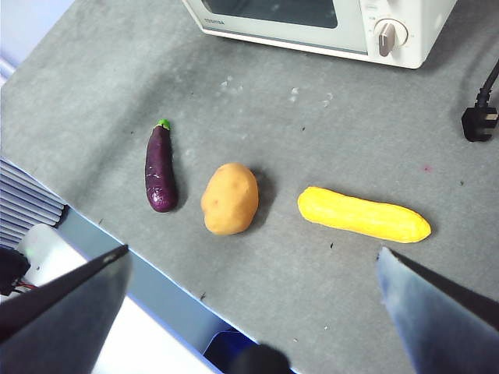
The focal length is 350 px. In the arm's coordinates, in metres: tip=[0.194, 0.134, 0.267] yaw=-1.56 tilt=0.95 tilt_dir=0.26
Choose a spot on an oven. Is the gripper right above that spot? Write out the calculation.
Oven: at (327, 23)
Where the gripper would land: (337, 342)
Gap right in the image ≈ 0.037 m, after correcting for the viewing angle (in raw pixels, the point is left of the landing spot)
Gap up in the image ≈ 0.339 m
Image right, in the arm's axes = (cos(yaw), sin(yaw)) = (cos(-1.56), sin(-1.56)) = (0.011, -1.000)
Image up, in the arm's axes = (-sin(yaw), cos(yaw)) = (1.000, 0.011)
Move = gap right × image right + gap up × image up = 0.037 × (0.011, -1.000) + 0.339 × (1.000, 0.011) = (0.339, -0.033) m
Goal = tip + move = (0.194, 0.134) + (0.339, -0.033) = (0.533, 0.101) m
Length of the move = √(0.339² + (-0.033)²) = 0.341 m
Lined up (within 0.02 m)? 0.341 ≥ 0.02, so no
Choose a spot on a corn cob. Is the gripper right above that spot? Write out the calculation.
Corn cob: at (363, 214)
Where the gripper would land: (337, 342)
Gap right in the image ≈ 0.043 m
Gap up in the image ≈ 0.111 m
Image right, in the arm's axes = (cos(yaw), sin(yaw)) = (cos(-1.56), sin(-1.56)) = (0.011, -1.000)
Image up, in the arm's axes = (-sin(yaw), cos(yaw)) = (1.000, 0.011)
Move = gap right × image right + gap up × image up = 0.043 × (0.011, -1.000) + 0.111 × (1.000, 0.011) = (0.111, -0.042) m
Goal = tip + move = (0.194, 0.134) + (0.111, -0.042) = (0.305, 0.092) m
Length of the move = √(0.111² + (-0.042)²) = 0.119 m
Lined up (within 0.02 m)? 0.119 ≥ 0.02, so no
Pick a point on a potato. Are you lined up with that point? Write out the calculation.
Potato: at (231, 198)
Where the gripper would land: (337, 342)
Gap right in the image ≈ -0.094 m
Gap up in the image ≈ 0.144 m
Image right, in the arm's axes = (cos(yaw), sin(yaw)) = (cos(-1.56), sin(-1.56)) = (0.011, -1.000)
Image up, in the arm's axes = (-sin(yaw), cos(yaw)) = (1.000, 0.011)
Move = gap right × image right + gap up × image up = -0.094 × (0.011, -1.000) + 0.144 × (1.000, 0.011) = (0.143, 0.096) m
Goal = tip + move = (0.194, 0.134) + (0.143, 0.096) = (0.337, 0.230) m
Length of the move = √(0.143² + 0.096²) = 0.172 m
Lined up (within 0.02 m)? 0.172 ≥ 0.02, so no
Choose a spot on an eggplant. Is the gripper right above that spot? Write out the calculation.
Eggplant: at (159, 169)
Where the gripper would land: (337, 342)
Gap right in the image ≈ -0.214 m
Gap up in the image ≈ 0.220 m
Image right, in the arm's axes = (cos(yaw), sin(yaw)) = (cos(-1.56), sin(-1.56)) = (0.011, -1.000)
Image up, in the arm's axes = (-sin(yaw), cos(yaw)) = (1.000, 0.011)
Move = gap right × image right + gap up × image up = -0.214 × (0.011, -1.000) + 0.220 × (1.000, 0.011) = (0.218, 0.216) m
Goal = tip + move = (0.194, 0.134) + (0.218, 0.216) = (0.412, 0.350) m
Length of the move = √(0.218² + 0.216²) = 0.307 m
Lined up (within 0.02 m)? 0.307 ≥ 0.02, so no
